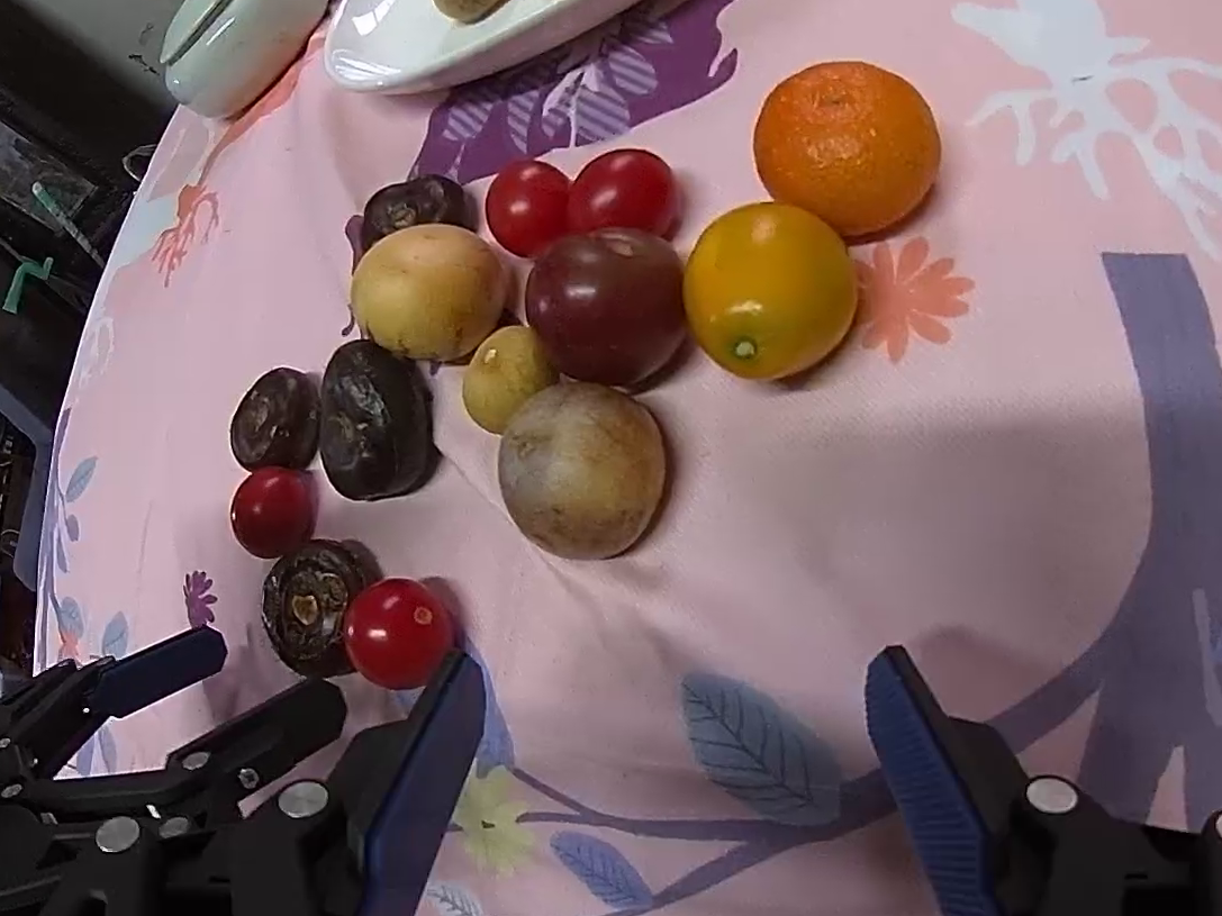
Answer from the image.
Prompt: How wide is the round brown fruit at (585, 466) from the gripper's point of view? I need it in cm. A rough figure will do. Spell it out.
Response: four centimetres

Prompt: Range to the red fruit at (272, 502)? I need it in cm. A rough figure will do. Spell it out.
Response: twenty-one centimetres

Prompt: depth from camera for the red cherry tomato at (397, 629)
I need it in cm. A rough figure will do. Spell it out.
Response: seventeen centimetres

